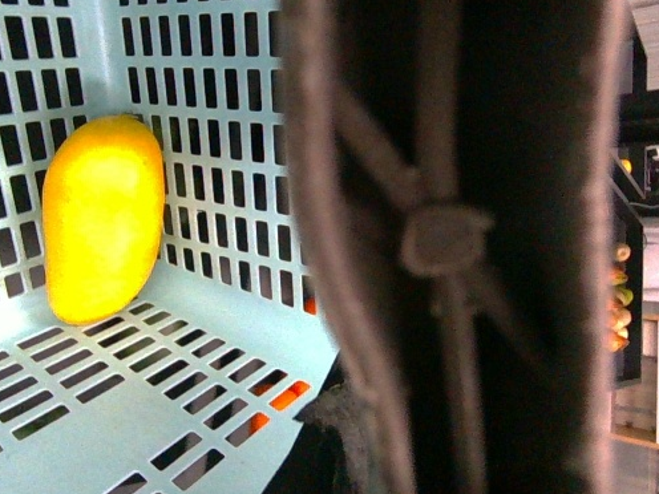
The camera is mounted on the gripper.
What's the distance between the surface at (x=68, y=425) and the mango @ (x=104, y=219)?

About 0.104 metres.

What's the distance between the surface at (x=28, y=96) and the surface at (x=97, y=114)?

About 0.035 metres.

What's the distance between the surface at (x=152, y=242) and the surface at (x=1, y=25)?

About 0.134 metres.

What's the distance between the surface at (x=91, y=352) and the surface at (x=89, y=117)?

About 0.131 metres.

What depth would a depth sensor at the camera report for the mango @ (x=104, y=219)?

About 0.284 metres.

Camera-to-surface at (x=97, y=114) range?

About 0.295 metres.

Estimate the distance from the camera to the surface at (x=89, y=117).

About 0.293 metres.

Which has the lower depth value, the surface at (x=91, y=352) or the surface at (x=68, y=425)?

The surface at (x=68, y=425).

